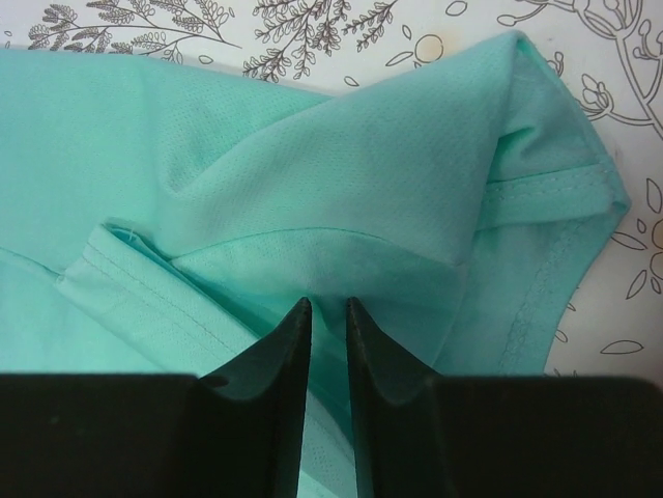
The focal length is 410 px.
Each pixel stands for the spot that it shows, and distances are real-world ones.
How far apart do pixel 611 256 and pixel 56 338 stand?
258 millimetres

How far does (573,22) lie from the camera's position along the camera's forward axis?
0.117m

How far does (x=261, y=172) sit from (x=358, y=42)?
56 millimetres

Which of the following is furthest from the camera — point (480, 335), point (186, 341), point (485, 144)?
point (186, 341)

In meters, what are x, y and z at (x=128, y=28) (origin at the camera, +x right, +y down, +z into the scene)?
(-0.085, -0.094, 0.168)

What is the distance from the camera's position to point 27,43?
18.7 centimetres

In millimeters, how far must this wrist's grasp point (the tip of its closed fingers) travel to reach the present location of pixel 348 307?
15

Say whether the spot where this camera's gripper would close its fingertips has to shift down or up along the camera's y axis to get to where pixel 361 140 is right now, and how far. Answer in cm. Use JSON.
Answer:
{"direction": "up", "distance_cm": 5.3}

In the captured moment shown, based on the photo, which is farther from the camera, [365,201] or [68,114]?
[68,114]

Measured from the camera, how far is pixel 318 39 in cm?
14.3

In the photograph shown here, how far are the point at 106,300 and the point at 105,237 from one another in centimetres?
2.7

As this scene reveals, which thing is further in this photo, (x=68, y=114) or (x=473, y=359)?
(x=68, y=114)

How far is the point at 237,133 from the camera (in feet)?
0.479

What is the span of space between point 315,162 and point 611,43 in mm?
92

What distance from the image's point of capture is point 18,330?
22.7 cm

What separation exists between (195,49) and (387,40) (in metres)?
0.077

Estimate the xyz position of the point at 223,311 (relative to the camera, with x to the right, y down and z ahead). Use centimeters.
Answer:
(-4.2, 2.3, 15.8)

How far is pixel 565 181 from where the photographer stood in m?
0.118

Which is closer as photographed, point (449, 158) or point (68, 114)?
point (449, 158)

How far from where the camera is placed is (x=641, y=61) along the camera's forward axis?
0.114m

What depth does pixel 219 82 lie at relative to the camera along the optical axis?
0.145m

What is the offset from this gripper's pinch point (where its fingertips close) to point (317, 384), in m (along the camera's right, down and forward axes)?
(-0.004, 0.029, 0.002)

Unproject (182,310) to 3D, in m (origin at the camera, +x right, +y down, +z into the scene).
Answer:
(-0.059, 0.023, 0.162)

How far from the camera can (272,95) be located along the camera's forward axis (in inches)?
5.60

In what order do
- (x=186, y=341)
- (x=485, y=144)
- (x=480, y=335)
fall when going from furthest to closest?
(x=186, y=341)
(x=480, y=335)
(x=485, y=144)

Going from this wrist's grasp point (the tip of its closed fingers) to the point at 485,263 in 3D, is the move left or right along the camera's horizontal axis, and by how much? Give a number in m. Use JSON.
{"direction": "right", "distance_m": 0.052}

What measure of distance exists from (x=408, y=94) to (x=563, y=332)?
92 mm
